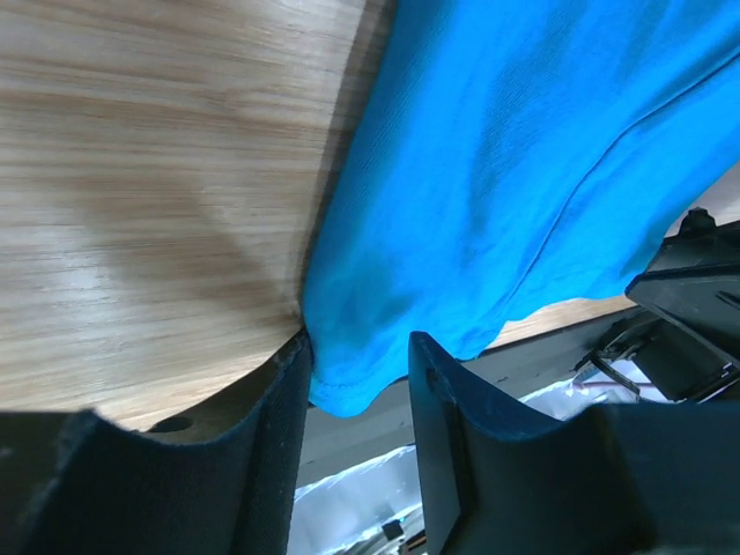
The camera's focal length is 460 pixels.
In this image, which is closer: the surface at [23, 275] or the surface at [473, 454]?
[a] the surface at [23, 275]
[b] the surface at [473, 454]
Answer: b
From where the camera is, is the surface at [229, 359] the more distant one compared to the surface at [257, 128]?
[a] No
[b] Yes
Answer: b
The surface at [533, 202] or the surface at [185, 201]: which one is nearer the camera?
[a] the surface at [185, 201]
[b] the surface at [533, 202]
Answer: a
Could you estimate how far the surface at [557, 276] is from the camera?
[a] 0.06 m
[b] 0.20 m
[c] 0.36 m
[d] 0.11 m
Answer: b
